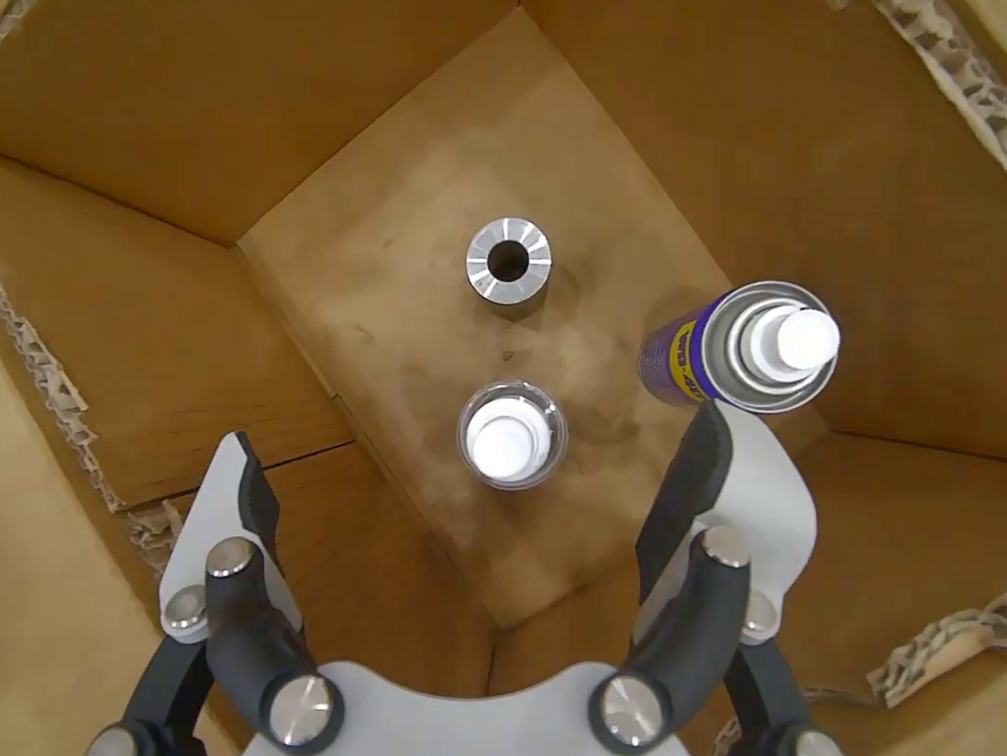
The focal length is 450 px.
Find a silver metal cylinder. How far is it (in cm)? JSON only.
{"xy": [506, 265], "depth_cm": 20.6}
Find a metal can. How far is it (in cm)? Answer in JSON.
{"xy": [763, 349], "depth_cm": 12.9}
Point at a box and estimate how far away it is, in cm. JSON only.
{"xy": [213, 154], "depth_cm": 20.6}
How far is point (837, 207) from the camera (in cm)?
13.5
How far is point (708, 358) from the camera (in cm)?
14.5
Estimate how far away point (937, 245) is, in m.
0.11
